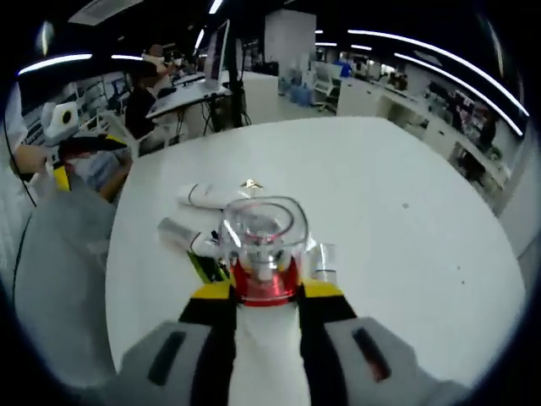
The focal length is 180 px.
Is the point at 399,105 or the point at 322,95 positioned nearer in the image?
the point at 399,105

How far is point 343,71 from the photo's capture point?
249.4 centimetres

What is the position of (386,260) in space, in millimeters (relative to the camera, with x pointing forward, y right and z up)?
(220, 183, -92)

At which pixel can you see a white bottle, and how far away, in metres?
(267, 347), 0.151 metres

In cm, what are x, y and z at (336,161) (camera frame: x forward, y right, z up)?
(40.2, 16.3, 9.7)

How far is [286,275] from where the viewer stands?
0.297ft

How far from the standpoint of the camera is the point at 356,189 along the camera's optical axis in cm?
33.4

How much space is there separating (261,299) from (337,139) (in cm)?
52.7

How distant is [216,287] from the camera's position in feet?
0.312

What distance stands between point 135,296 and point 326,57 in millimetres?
5628

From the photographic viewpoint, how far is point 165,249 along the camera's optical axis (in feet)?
0.789

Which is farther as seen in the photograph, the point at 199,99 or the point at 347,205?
the point at 199,99

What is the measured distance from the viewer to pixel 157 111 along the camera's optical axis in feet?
1.333

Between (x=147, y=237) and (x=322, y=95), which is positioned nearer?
(x=147, y=237)

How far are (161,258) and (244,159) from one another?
28.3 centimetres

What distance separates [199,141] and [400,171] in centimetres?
59.6

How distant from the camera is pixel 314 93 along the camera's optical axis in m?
2.867

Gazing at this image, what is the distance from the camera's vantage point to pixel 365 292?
0.625ft
